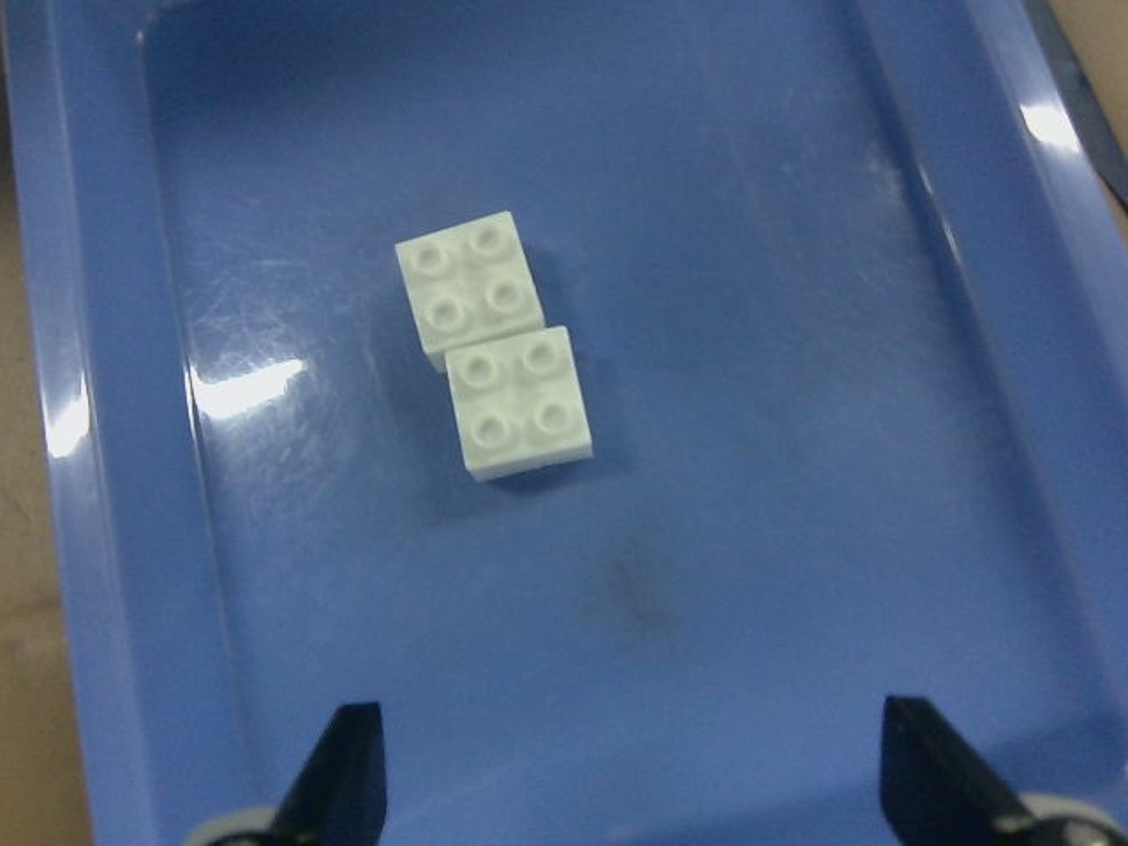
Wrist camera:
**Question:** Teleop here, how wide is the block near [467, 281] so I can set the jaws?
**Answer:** I'd put it at 3.1 centimeters.

